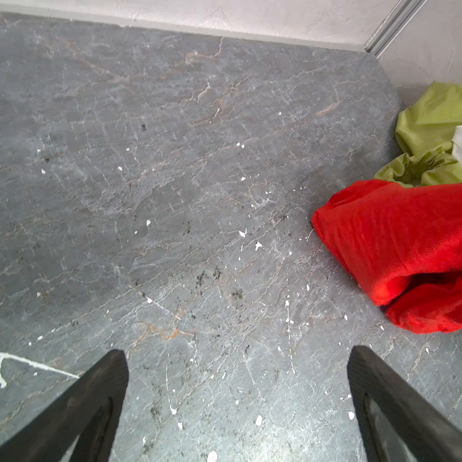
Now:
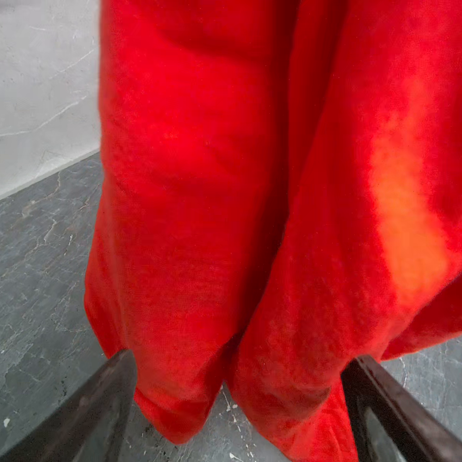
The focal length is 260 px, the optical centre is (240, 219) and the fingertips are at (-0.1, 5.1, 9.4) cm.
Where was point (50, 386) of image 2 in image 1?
[180, 219]
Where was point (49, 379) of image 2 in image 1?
[180, 214]
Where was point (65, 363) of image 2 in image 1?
[192, 210]
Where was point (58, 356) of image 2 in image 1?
[189, 201]
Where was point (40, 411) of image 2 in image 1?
[170, 231]
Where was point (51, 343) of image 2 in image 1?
[186, 188]
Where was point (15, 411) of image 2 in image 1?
[155, 219]
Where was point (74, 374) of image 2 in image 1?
[197, 223]
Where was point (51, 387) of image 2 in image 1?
[181, 221]
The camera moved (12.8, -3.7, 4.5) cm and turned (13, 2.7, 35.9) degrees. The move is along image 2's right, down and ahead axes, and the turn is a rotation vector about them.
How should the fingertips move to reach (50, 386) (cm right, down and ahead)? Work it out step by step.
Match in image 1: (180, 219)
Lens distortion: small
With the camera's turn undone = (180, 219) rotated by (-13, -2.7, -35.9) degrees = (196, 317)
Parallax in x = 196 - 50 = 146 px
Pixels from centre = 196 - 240 = -44 px
Depth = (focal length · move right - pixels from centre · move ahead) / parallax = (260 · 12.8 - (-44) · 4.5) / 146 = (3328 - (-198)) / 146 = 3526 / 146 = 24.2 cm
Right of the camera ≈ -17.7 cm
Down from the camera ≈ 14.6 cm
From the fingertips = (right, down, depth) - fingertips = (-17.7, 14.6, 24.2) - (-0.1, 5.1, 9.4) = (-17.6, 9.5, 14.8) cm
Between the fingers? no
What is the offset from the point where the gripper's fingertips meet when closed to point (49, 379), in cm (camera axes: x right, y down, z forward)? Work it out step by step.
Match in image 1: (180, 214)
Lens distortion: small
With the camera's turn undone = (180, 214) rotated by (-13, -2.7, -35.9) degrees = (193, 313)
Parallax in x = 193 - 49 = 144 px
Pixels from centre = 193 - 240 = -47 px
Depth = (focal length · move right - pixels from centre · move ahead) / parallax = (260 · 12.8 - (-47) · 4.5) / 144 = (3328 - (-211.5)) / 144 = 3539.5 / 144 = 24.6 cm
Right of the camera ≈ -18.1 cm
Down from the camera ≈ 14.2 cm
From the fingertips = (right, down, depth) - fingertips = (-18.1, 14.2, 24.6) - (-0.1, 5.1, 9.4) = (-18.0, 9.1, 15.2) cm
Between the fingers? no
